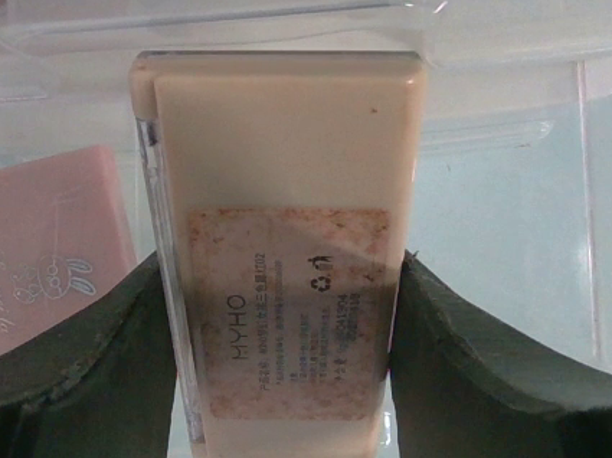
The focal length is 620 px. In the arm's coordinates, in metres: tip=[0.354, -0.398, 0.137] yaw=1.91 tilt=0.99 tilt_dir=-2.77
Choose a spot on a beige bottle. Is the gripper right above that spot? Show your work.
Beige bottle: at (277, 130)
Spot straight below the gripper: (284, 260)
Error right in the picture: about 0.002 m
Error up in the picture: about 0.021 m
Picture right, in the arm's axes = (cos(yaw), sin(yaw)) = (cos(1.91), sin(1.91)) = (-0.333, 0.943)
Picture up, in the arm's axes = (-sin(yaw), cos(yaw)) = (-0.943, -0.333)
Move = error right * picture right + error up * picture up = 0.002 * (-0.333, 0.943) + 0.021 * (-0.943, -0.333) = (-0.020, -0.005) m
Target = tip + move = (0.354, -0.398) + (-0.020, -0.005) = (0.334, -0.403) m
Distance to move = sqrt((-0.020)^2 + (-0.005)^2) = 0.021 m
Lined up (within 0.02 m)? 0.021 >= 0.02, so no
